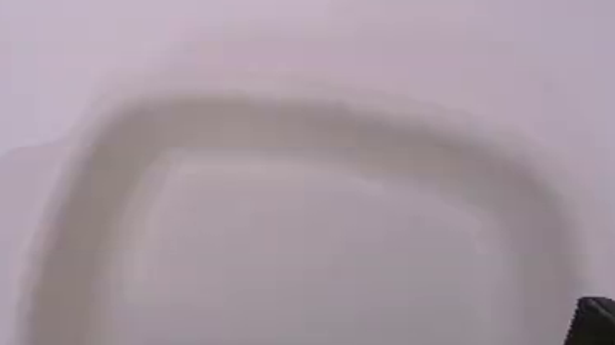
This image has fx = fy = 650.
[request] How far to the left or right of where the gripper is pointing is the dish at (288, 276)? No need to be exact. Tell me briefly.
[reply] Just about 0.01 metres to the right.
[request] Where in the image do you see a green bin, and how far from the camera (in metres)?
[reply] This photo doesn't show any green bin.
